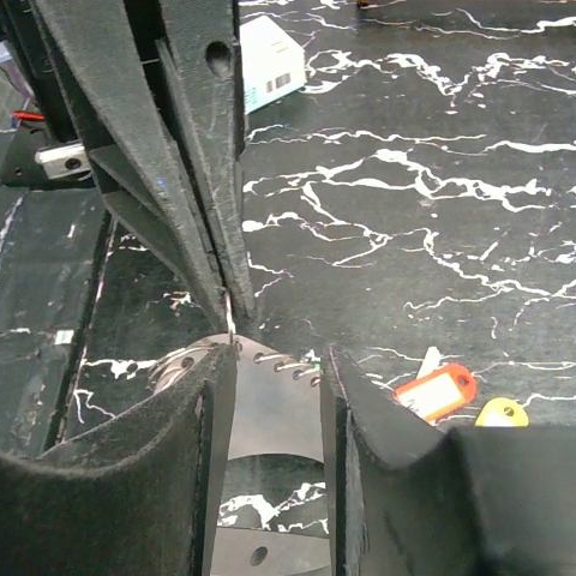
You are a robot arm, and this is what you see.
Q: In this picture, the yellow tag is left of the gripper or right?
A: Right
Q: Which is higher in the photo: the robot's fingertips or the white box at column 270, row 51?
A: The white box at column 270, row 51
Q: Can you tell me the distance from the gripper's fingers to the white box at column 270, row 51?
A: Approx. 296 mm
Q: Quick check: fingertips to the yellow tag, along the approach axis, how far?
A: Approx. 40 mm
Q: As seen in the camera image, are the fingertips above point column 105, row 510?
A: Yes
